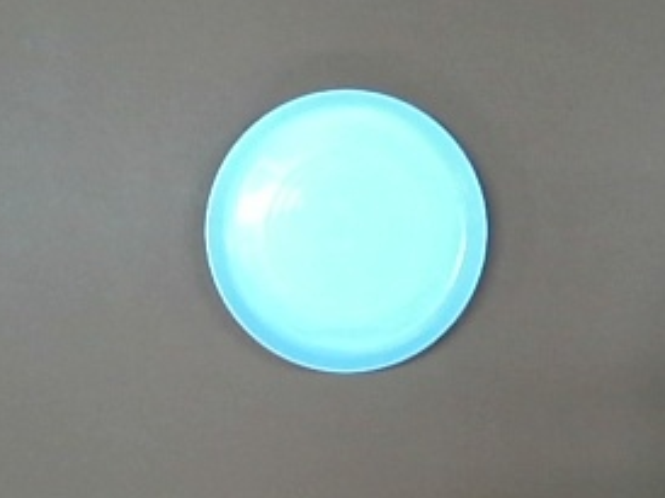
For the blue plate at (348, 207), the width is 0.186 meters.
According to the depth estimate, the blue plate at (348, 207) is 0.635 meters from the camera.
